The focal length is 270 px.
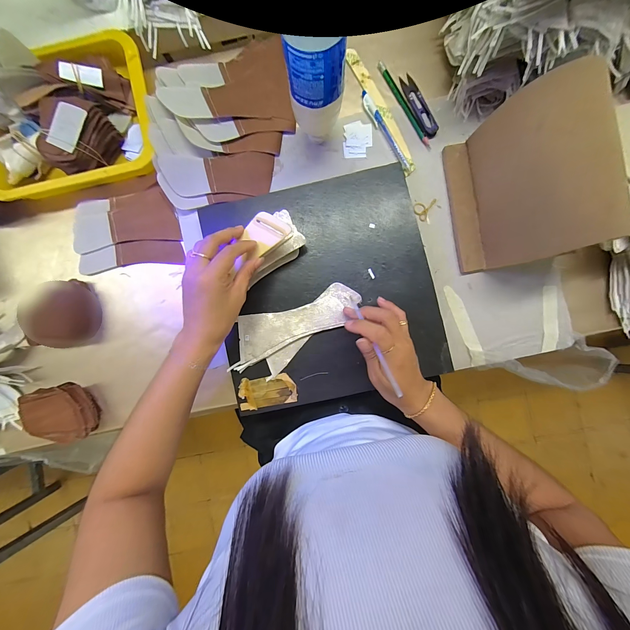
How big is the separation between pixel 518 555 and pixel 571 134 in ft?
1.229

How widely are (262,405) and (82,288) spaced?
32.3 centimetres

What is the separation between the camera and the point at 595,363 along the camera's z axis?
0.449 metres

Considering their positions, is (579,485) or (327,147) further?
(579,485)

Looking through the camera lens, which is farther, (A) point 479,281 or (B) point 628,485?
(B) point 628,485

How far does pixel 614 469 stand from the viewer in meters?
1.071

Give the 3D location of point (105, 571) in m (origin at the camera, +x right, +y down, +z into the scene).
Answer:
(-0.175, 0.214, 0.224)

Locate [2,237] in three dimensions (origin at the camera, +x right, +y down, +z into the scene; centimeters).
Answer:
(-49.0, -12.2, 42.1)

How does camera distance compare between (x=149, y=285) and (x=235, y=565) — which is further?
(x=149, y=285)

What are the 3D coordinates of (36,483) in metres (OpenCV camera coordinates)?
(-1.095, 0.665, 1.056)

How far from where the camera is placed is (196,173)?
389 millimetres

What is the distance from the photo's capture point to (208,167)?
0.393 m

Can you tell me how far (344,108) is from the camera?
40.3cm

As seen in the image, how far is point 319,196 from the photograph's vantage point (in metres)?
0.381

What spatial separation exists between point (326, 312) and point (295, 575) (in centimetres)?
26.1

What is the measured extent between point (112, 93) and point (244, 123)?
0.187 m

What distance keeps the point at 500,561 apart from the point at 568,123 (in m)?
0.390

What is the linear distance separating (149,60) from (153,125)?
0.108 metres

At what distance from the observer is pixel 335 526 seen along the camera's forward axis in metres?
0.195

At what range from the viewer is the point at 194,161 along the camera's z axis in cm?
38.5

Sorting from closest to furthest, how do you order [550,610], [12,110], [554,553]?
[550,610] < [554,553] < [12,110]

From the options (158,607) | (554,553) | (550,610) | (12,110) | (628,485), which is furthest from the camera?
(628,485)

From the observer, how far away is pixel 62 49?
37.7cm
